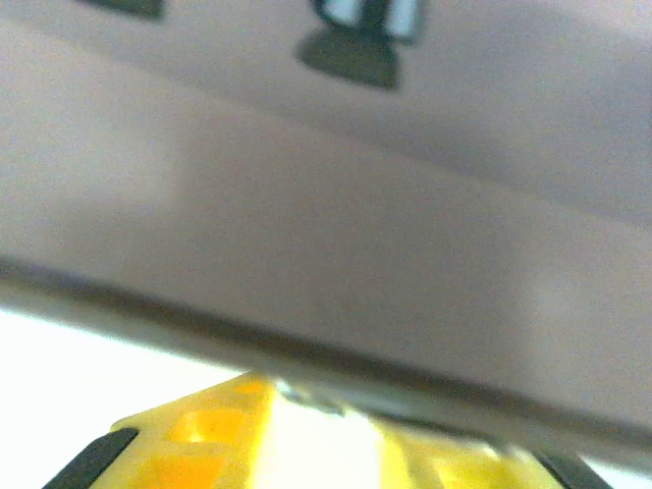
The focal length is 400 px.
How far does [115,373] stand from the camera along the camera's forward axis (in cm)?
10.4

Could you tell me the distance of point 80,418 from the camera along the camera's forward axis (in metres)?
0.102

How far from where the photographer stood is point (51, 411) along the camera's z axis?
0.334ft

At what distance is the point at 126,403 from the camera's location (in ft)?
0.340

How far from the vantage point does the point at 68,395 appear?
0.336ft

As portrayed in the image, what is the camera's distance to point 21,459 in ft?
0.330

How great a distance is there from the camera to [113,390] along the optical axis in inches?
4.08

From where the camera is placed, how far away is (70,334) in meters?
0.103

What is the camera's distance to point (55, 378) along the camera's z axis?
102mm

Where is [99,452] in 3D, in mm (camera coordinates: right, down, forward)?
(-33, 30, 58)
